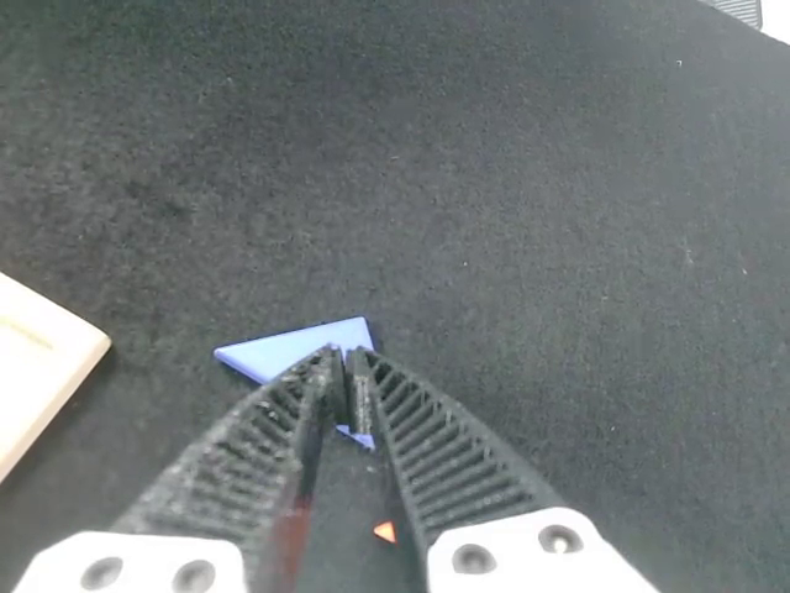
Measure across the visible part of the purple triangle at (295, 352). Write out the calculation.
True span ≈ 4.4 cm
Endpoints: (230, 367), (370, 336)
Span in the image = sqrt((370 - 230)^2 + (367 - 336)^2) = 143 px
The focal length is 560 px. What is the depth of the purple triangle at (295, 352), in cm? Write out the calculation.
Depth = focal length * true span / span in the image = 560 * 4.4 / 143 = 17.2 cm
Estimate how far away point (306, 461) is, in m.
0.104
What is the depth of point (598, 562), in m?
0.075
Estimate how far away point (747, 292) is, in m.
0.233
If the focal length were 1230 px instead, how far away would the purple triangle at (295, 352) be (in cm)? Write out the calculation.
Depth = focal length * true span / span in the image = 1230 * 4.4 / 143 = 37.8 cm
